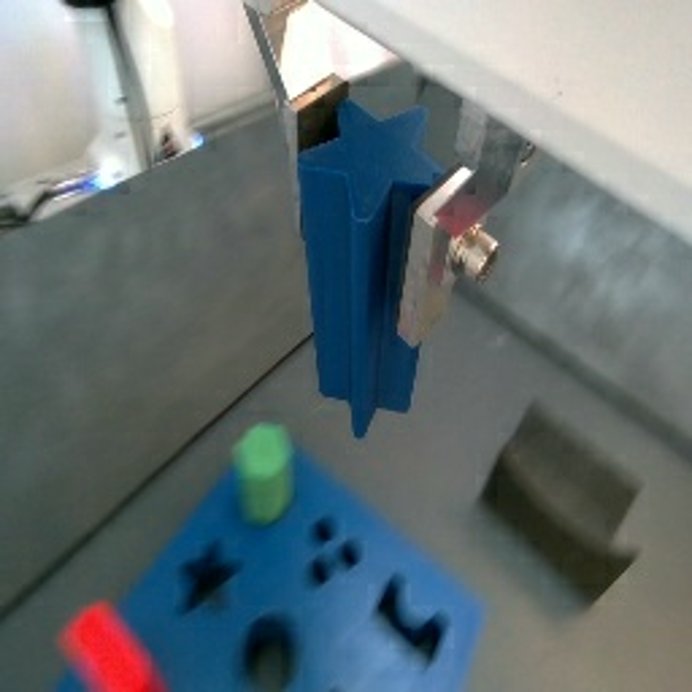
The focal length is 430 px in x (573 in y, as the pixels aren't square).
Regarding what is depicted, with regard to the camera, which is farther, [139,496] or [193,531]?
[139,496]

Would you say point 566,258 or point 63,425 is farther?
point 566,258

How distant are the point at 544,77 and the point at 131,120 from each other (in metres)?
0.592

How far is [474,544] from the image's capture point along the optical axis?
0.415 meters

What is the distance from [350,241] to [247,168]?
417 mm

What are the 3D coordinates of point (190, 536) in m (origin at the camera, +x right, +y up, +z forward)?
(-0.121, -0.116, 0.346)

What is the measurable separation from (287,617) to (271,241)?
323 mm

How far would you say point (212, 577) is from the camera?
343 millimetres

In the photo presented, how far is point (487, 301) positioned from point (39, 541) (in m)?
0.563

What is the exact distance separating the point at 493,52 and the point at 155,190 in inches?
17.07

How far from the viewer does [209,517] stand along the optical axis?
357 mm

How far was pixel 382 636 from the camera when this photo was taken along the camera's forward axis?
1.034 feet

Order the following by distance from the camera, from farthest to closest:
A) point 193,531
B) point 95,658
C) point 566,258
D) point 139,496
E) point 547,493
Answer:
point 566,258 > point 547,493 > point 139,496 > point 193,531 > point 95,658

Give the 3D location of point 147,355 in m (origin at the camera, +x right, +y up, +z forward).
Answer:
(-0.191, -0.005, 0.424)

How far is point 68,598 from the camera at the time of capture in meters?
0.360

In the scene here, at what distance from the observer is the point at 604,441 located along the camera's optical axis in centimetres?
49.6

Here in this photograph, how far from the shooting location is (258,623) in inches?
12.62

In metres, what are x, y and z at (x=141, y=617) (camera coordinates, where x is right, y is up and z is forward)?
(-0.145, -0.149, 0.310)

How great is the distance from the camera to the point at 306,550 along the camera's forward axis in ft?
1.141

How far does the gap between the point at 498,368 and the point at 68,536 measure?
49.4 cm

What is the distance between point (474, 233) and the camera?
103 mm

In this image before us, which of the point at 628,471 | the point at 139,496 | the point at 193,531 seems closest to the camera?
the point at 193,531

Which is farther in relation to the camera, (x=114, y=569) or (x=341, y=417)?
(x=341, y=417)
